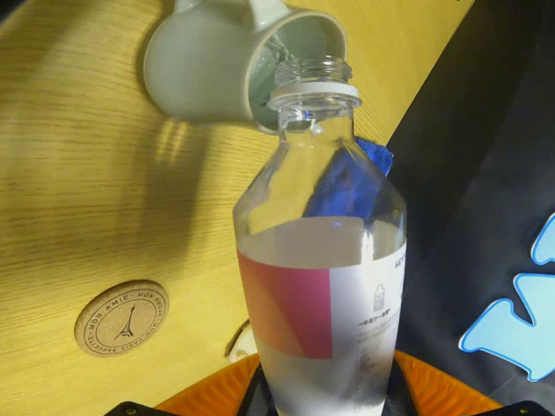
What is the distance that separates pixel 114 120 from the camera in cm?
14.0

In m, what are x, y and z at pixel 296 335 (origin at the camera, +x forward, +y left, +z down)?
(0.075, -0.005, 0.042)

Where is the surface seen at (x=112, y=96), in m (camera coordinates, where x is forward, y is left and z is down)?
(0.128, 0.097, -0.073)

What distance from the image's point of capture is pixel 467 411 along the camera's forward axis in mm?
52

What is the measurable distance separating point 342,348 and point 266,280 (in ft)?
0.111

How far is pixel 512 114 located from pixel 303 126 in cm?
48.1

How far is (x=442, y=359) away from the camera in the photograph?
1.322 feet

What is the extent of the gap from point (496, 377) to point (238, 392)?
0.602 m

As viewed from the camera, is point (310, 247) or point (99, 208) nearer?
point (310, 247)

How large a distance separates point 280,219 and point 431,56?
50.7 cm

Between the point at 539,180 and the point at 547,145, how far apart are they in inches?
3.00

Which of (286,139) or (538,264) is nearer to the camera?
(286,139)

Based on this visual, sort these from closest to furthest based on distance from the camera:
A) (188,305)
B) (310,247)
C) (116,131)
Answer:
1. (310,247)
2. (116,131)
3. (188,305)

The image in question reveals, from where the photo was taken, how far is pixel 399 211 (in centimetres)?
7.6

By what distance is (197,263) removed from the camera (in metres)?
0.264

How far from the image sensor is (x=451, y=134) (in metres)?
0.394

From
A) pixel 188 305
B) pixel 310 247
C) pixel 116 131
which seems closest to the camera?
pixel 310 247

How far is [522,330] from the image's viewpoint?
0.318 meters

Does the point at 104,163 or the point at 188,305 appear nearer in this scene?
the point at 104,163

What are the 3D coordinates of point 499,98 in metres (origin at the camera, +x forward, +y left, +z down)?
(0.339, -0.366, -0.233)

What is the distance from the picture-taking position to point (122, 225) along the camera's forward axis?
0.180 meters

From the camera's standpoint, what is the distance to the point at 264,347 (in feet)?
0.287
